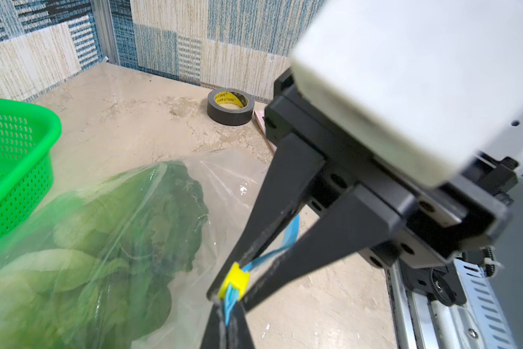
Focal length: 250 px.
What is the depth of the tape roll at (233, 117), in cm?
54.9
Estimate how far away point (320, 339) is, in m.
0.28
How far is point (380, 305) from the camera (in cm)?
30.8
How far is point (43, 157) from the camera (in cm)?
32.5
